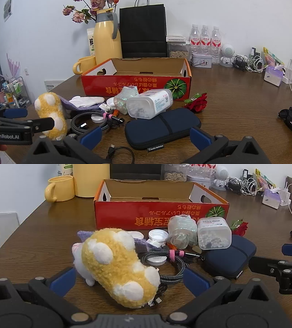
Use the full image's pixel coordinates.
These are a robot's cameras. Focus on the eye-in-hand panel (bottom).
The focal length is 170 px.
Prompt: Jaw opening for the yellow plush toy located at (118, 267)? No need to be exact.
Response: 52 millimetres

Prompt: Where along the depth axis is the red box located at (161, 214), counting from the camera? No need to be exact.
Response: 362 millimetres

Prompt: how long is the yellow plush toy located at (118, 267)
No need to be exact.
Response: 96 millimetres

Prompt: If I'm looking through this camera, how far away is the yellow plush toy located at (118, 267)? No need to be exact.
Response: 168 millimetres

